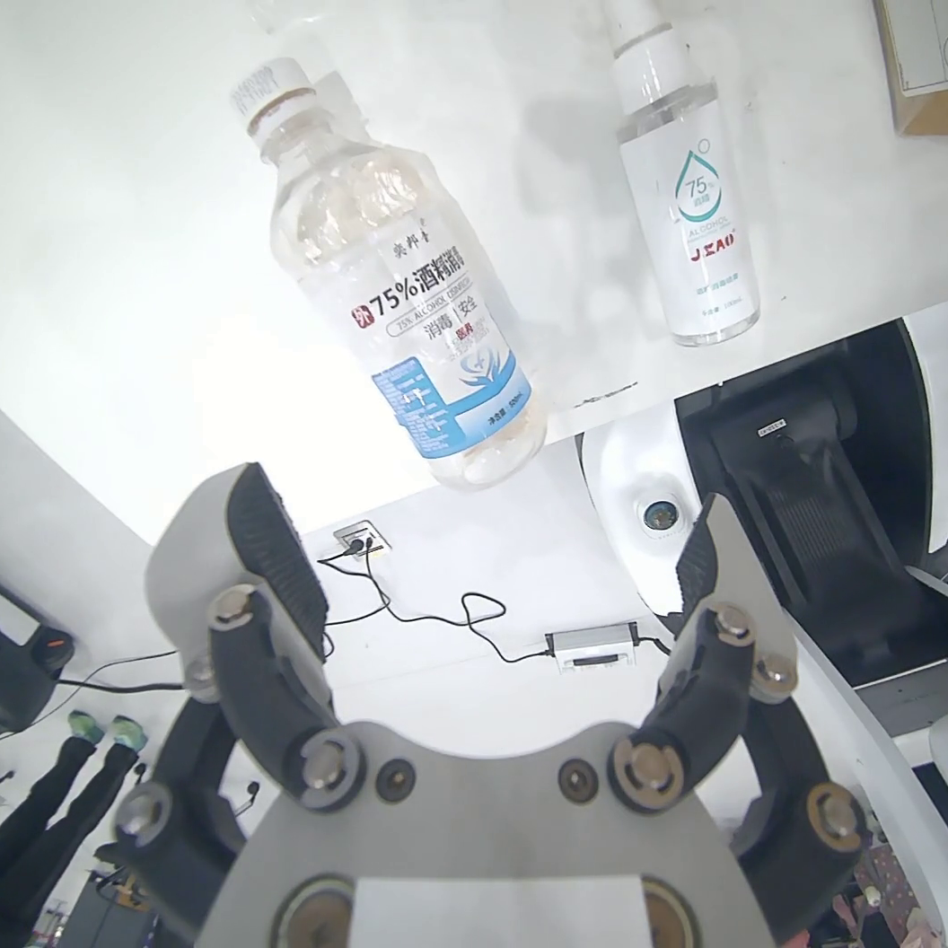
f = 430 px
How long does the large bottle at (400, 306) measure from end to end?
[A] 183 mm [B] 256 mm [C] 130 mm [D] 358 mm
A
Let me check the distance from the large bottle at (400, 306) to the small spray bottle at (697, 207).
[A] 120 mm [B] 65 mm
A
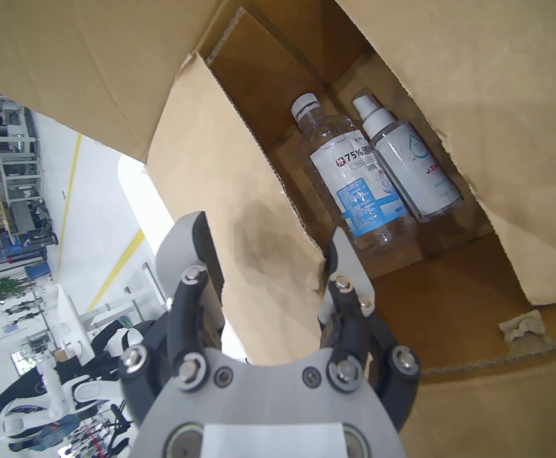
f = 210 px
How long does the spray bottle at (417, 169) measure from end to end?
[A] 94 mm [B] 138 mm
B
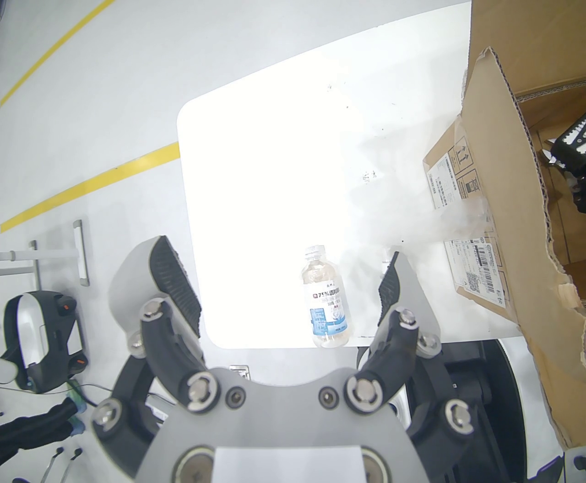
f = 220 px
How long does the blue-and-white label at (323, 303) measure from end to end?
[A] 126 mm [B] 90 mm
B
